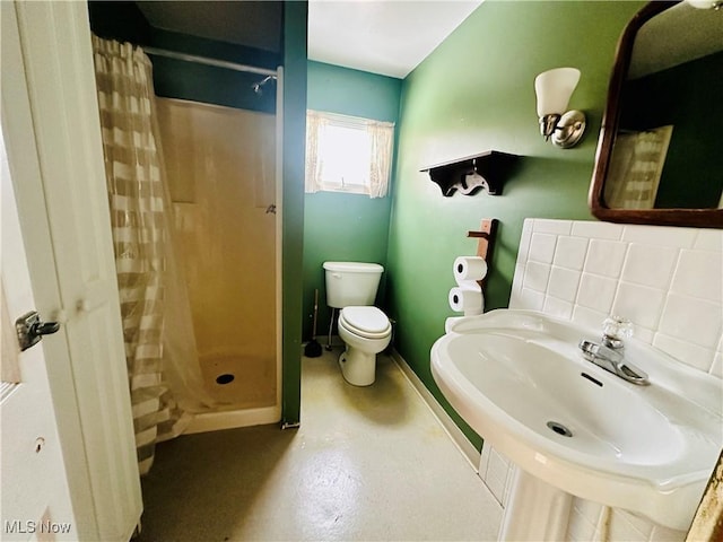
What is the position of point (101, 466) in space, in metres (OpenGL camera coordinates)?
(-0.73, -0.55, -0.79)

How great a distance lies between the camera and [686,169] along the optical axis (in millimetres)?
717

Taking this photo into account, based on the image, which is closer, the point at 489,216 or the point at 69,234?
the point at 69,234

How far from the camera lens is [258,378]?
5.96ft

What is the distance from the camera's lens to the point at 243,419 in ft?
5.08

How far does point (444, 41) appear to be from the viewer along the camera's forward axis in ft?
5.62

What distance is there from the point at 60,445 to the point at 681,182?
155 cm

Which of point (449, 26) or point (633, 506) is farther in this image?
point (449, 26)

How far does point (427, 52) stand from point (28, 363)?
7.67 ft

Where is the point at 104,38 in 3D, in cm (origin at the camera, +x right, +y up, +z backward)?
(-99, 89, -108)

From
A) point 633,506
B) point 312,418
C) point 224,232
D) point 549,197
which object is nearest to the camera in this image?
point 633,506

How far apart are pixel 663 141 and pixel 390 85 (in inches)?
75.9

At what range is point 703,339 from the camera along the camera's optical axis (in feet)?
2.22

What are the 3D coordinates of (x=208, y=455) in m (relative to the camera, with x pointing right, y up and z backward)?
(-0.74, -0.89, -1.36)

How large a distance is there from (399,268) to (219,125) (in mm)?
1591

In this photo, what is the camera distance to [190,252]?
191 centimetres

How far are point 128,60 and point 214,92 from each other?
29.2 inches

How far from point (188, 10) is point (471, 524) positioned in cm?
279

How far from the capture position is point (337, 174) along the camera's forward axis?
225 centimetres

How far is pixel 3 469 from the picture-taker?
15.4 inches

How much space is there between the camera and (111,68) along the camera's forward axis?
1.08m

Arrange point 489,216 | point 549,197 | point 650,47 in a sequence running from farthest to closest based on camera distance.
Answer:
1. point 489,216
2. point 549,197
3. point 650,47
